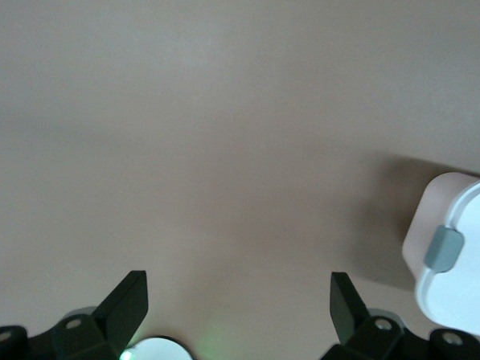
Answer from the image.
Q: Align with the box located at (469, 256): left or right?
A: Right
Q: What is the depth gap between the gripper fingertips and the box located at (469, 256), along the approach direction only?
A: 259 mm
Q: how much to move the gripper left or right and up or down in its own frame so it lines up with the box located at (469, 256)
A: 303 mm to the right; 80 mm down
